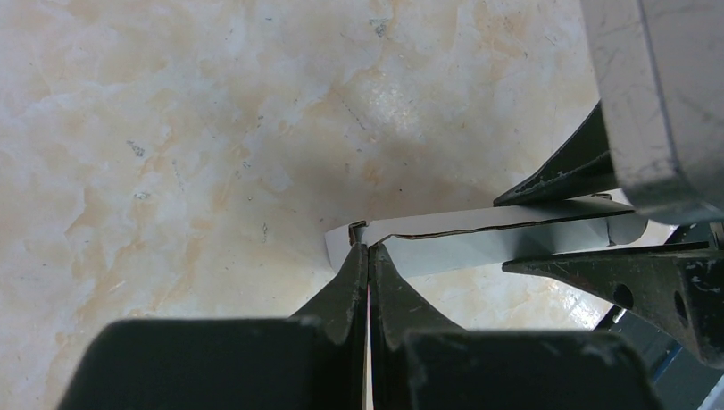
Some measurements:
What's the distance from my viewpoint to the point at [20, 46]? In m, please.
The depth is 0.193 m.
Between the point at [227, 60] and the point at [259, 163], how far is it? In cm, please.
My estimate is 5.9 cm.
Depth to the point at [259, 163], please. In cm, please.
The point at [259, 163] sits about 22.3 cm away.
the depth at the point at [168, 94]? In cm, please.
Roughly 20.9 cm.
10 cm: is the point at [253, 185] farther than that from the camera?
yes
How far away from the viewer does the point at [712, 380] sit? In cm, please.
Its depth is about 31.0 cm.
